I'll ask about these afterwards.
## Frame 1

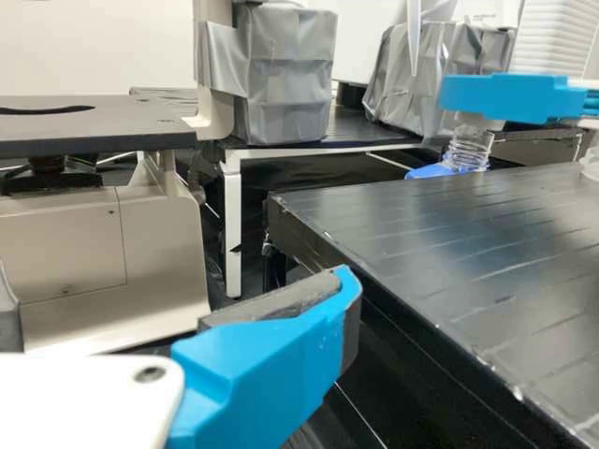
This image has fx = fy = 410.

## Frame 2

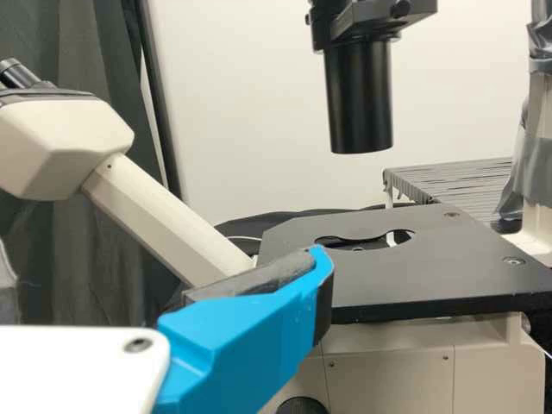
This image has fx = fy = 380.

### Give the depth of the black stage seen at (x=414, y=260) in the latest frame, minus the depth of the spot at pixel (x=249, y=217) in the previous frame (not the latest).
-0.322 m

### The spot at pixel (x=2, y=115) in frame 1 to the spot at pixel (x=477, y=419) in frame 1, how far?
0.353 m

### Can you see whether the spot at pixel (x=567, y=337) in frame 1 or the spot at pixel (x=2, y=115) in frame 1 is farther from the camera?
the spot at pixel (x=2, y=115) in frame 1

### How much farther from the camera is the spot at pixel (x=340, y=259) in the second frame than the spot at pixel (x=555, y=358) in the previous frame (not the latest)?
0.162 m

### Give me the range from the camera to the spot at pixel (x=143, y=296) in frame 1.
0.350 m

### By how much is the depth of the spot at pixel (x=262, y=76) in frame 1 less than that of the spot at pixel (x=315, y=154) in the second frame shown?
0.730 m

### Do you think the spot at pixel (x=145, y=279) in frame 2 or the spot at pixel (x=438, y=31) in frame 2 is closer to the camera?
the spot at pixel (x=438, y=31) in frame 2

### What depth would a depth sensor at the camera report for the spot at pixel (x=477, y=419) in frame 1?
0.127 m

